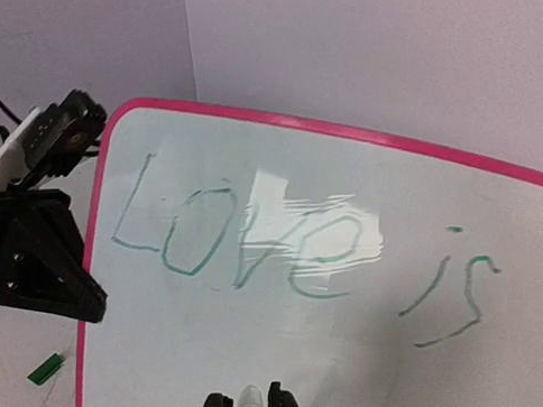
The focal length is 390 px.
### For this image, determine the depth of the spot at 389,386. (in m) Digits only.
0.155

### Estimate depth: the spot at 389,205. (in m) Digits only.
0.157

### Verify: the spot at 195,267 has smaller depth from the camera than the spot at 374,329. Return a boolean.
False

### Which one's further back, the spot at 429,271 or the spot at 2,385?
spot at 2,385

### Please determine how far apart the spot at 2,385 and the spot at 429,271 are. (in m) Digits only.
0.402

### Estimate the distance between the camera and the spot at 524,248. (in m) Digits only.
0.138

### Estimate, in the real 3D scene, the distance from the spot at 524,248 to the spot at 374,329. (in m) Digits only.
0.074

